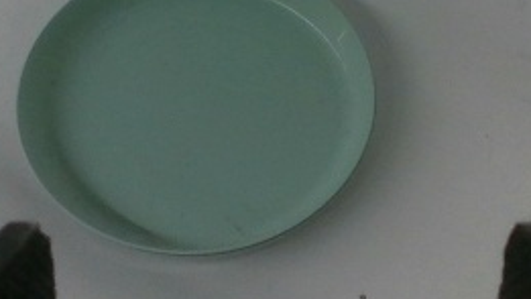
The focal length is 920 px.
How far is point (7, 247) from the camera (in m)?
0.11
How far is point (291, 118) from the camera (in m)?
0.48
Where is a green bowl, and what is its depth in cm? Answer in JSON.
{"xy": [196, 92], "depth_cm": 49.4}
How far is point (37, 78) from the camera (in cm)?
49.4
